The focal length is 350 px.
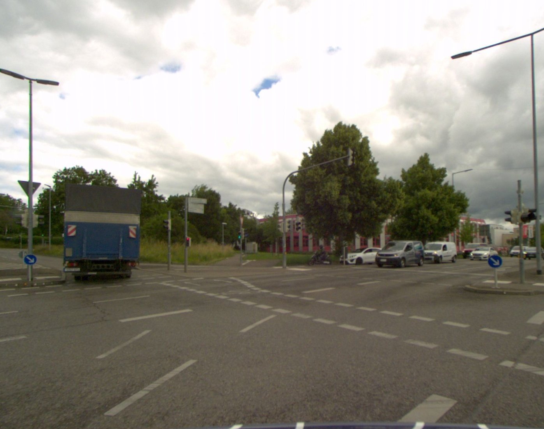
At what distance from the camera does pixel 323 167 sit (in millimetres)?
34175

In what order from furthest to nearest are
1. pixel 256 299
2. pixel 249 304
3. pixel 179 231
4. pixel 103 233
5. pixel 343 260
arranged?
pixel 179 231 > pixel 343 260 > pixel 103 233 > pixel 256 299 > pixel 249 304

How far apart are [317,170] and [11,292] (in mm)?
22234

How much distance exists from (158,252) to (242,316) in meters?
25.8

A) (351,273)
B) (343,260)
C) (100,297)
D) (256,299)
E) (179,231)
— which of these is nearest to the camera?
(256,299)

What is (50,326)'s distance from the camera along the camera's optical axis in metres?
7.58

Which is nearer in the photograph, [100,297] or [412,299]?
[412,299]

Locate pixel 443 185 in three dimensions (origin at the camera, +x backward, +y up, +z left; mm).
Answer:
(-40164, 3322, -20168)

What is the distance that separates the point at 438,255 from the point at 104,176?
4262 cm

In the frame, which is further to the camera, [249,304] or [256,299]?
[256,299]

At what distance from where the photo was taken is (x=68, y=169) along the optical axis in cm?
4938

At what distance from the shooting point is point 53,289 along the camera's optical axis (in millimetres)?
13640

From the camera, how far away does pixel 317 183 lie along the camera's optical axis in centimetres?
2987

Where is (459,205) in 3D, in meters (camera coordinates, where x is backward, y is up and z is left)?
(-40.44, 1.05, -22.32)

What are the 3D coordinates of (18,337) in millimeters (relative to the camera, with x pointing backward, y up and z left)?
(-6727, -2277, 4595)

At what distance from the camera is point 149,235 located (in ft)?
126

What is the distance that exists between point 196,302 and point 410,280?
966cm

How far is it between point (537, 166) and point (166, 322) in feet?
55.2

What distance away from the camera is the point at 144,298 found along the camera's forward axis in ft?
36.1

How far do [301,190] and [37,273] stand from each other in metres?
19.2

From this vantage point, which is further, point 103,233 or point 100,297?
point 103,233

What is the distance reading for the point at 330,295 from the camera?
435 inches

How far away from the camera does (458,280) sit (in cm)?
1524
